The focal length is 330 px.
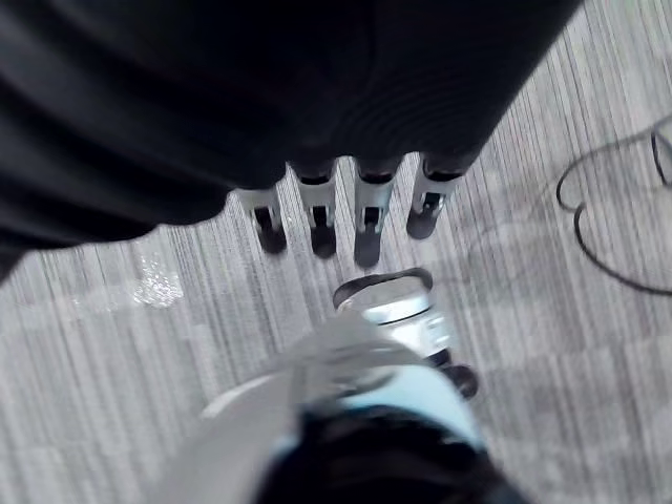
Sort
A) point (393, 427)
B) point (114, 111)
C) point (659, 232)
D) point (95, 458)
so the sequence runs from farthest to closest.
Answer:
point (95, 458) → point (659, 232) → point (393, 427) → point (114, 111)

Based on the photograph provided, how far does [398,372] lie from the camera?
0.20 metres

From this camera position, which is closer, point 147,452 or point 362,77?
point 362,77

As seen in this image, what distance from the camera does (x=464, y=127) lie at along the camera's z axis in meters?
0.08

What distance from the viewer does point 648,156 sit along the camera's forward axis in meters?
0.59

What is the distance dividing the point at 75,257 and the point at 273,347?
46.0 cm

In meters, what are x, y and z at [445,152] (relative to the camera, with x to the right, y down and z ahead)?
(0.036, -0.033, 0.095)

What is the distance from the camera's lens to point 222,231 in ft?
2.17

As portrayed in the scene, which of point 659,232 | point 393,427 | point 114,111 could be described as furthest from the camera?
point 659,232

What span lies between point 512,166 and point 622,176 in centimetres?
19.3

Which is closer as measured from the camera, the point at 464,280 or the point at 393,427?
the point at 393,427

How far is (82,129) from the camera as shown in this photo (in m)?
0.06

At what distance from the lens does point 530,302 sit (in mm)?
624

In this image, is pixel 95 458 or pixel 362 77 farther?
pixel 95 458

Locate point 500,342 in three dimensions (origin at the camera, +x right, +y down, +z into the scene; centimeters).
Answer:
(34.6, 14.4, 63.2)

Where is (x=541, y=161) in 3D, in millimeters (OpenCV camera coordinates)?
(408, -196, 609)

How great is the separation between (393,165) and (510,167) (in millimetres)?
628

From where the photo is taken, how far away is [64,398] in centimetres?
72.4

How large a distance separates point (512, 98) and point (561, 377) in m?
0.73

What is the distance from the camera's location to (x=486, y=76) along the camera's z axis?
0.06 m

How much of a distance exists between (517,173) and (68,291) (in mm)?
933

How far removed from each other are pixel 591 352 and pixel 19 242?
2.655 ft

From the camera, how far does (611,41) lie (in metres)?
0.58
